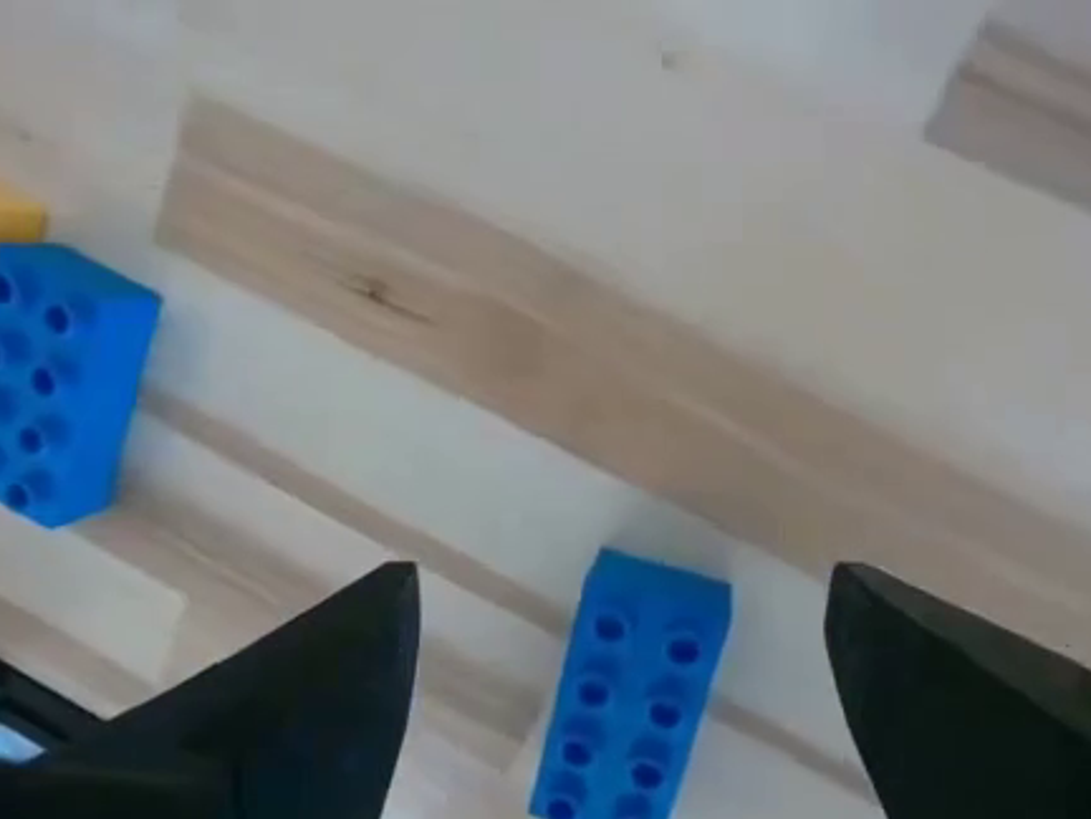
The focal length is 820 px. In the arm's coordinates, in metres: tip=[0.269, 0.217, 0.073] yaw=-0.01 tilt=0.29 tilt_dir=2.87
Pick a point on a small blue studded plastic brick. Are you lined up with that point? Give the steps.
Small blue studded plastic brick: pixel (632, 696)
Spot straight below the gripper: (700, 440)
Gap right in the image ≈ -0.009 m
Gap up in the image ≈ -0.053 m
Image right, in the arm's axes = (cos(yaw), sin(yaw)) = (cos(-0.01), sin(-0.01)) = (1.000, -0.010)
Image up, in the arm's axes = (-sin(yaw), cos(yaw)) = (0.010, 1.000)
Move = gap right × image right + gap up × image up = -0.009 × (1.000, -0.010) + (-0.053) × (0.010, 1.000) = (-0.010, -0.053) m
New position = tip + move = (0.269, 0.217) + (-0.010, -0.053) = (0.259, 0.164) m
Length of the move = √((-0.010)² + (-0.053)²) = 0.054 m
Lined up (within 0.02 m)? 0.054 ≥ 0.02, so no
